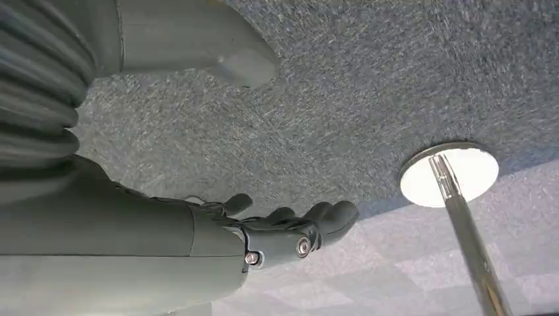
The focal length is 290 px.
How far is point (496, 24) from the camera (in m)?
0.674
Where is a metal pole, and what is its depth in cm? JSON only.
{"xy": [462, 210], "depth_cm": 87.1}
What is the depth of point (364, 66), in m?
0.762
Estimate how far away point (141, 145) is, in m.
1.035
